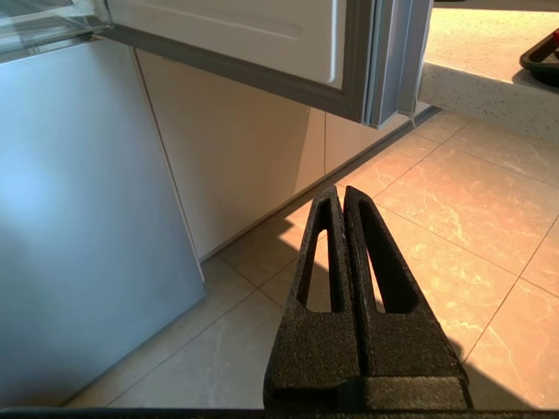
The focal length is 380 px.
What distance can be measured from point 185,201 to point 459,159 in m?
1.239

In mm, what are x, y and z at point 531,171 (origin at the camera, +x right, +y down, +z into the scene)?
(1078, -162, 1535)

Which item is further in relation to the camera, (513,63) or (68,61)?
(68,61)

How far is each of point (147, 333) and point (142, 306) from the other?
0.334 ft

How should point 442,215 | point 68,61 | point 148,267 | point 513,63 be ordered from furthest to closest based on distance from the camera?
point 442,215, point 148,267, point 68,61, point 513,63

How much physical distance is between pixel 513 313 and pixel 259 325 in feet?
2.426

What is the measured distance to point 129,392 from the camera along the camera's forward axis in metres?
0.999

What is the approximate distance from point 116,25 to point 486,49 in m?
0.491

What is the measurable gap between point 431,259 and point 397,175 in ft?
1.587

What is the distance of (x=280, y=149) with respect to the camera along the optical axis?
123.8 cm

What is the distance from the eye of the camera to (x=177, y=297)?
3.565ft

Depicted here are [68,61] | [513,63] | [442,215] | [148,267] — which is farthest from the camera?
[442,215]

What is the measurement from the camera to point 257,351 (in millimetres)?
1052

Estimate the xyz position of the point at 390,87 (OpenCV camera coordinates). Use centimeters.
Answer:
(10.3, -11.3, 34.4)

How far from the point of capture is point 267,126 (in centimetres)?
114.8

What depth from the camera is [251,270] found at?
4.164ft

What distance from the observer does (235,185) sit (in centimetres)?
116.3

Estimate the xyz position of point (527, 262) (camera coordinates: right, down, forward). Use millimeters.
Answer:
(817, 173, 1184)

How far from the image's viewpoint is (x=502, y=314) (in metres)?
1.050

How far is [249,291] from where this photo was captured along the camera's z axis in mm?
1203

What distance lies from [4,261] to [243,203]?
63.4 cm

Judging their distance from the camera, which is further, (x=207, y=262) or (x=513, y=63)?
(x=207, y=262)

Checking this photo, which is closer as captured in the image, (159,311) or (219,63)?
(219,63)
